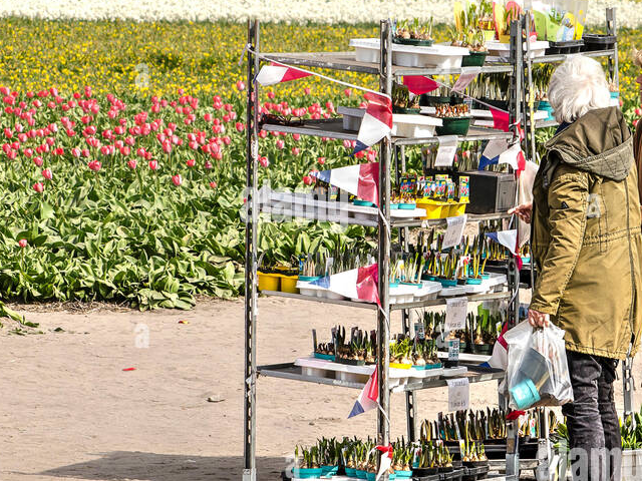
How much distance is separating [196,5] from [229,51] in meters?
17.8

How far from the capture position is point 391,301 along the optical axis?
15.8 metres

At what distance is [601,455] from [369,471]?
1.13 m

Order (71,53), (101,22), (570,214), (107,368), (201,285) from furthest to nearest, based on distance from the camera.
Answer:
1. (101,22)
2. (71,53)
3. (201,285)
4. (107,368)
5. (570,214)

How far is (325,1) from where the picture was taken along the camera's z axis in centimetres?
7871

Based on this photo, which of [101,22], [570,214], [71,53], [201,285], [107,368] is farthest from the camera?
[101,22]

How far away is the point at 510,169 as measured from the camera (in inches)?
665

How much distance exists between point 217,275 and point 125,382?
576 centimetres

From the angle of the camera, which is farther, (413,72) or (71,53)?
(71,53)

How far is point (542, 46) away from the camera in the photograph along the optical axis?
17294 mm

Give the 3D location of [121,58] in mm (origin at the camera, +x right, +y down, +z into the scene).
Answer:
(-3140, -2871, 55583)

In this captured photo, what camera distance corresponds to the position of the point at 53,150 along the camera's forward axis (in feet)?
115

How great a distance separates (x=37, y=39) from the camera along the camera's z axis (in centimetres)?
6082

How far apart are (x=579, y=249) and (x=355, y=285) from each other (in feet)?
4.37

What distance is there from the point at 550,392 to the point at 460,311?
1467 mm

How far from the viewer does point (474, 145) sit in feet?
60.6

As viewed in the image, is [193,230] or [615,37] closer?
[615,37]

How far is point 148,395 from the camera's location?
70.8 ft

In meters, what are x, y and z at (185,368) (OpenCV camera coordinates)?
(-0.89, 0.83, 23.01)

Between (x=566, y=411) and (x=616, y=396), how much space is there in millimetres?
7158

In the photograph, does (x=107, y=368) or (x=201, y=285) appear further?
(x=201, y=285)

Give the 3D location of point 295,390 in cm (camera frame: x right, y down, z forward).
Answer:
(-16, 96, 2254)

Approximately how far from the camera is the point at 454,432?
17002mm
